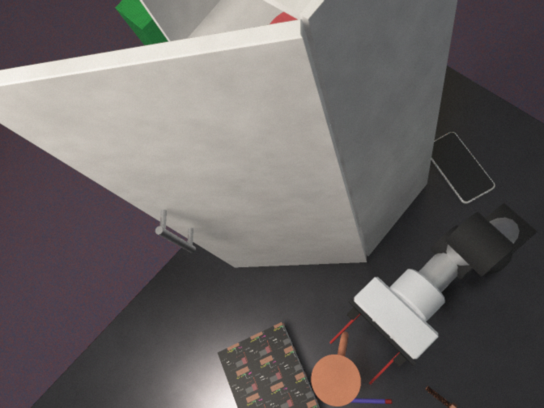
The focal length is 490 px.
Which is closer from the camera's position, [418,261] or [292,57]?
[292,57]

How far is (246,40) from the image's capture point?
31.7 centimetres

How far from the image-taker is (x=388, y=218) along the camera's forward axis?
2.951 feet

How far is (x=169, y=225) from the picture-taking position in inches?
28.43

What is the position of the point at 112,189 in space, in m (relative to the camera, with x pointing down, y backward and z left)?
(-0.018, -0.572, 0.188)

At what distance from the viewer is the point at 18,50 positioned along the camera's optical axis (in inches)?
98.79

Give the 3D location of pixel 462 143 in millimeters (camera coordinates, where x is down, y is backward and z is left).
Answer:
(-120, -996, -379)

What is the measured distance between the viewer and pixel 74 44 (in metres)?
2.429

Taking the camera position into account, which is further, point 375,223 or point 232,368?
point 232,368

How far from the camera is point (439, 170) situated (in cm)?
99.4

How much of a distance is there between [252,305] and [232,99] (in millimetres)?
686

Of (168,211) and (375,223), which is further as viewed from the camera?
(375,223)

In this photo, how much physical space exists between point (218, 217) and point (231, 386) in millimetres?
418

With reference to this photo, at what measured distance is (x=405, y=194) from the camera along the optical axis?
0.890 meters

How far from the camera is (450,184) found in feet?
3.207

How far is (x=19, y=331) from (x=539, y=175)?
6.450 feet

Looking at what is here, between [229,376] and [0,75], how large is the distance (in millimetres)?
735
